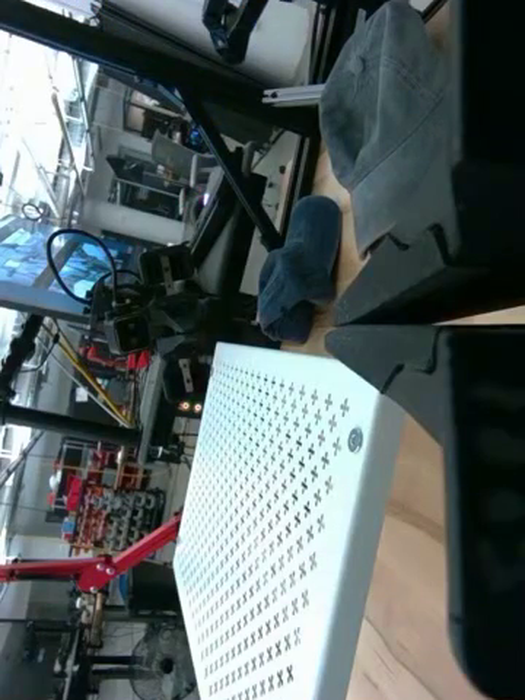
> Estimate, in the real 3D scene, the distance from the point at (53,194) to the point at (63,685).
Approx. 3.76 m.
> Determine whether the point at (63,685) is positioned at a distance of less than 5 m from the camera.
Yes.
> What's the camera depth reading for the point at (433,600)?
Approx. 0.29 m.
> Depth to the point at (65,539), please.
Approx. 4.12 m.
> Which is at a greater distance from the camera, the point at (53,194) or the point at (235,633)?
The point at (53,194).
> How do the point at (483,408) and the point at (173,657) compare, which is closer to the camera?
The point at (483,408).
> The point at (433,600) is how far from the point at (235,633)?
Approx. 0.13 m.
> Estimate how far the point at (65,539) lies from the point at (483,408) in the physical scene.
Approx. 4.75 m.
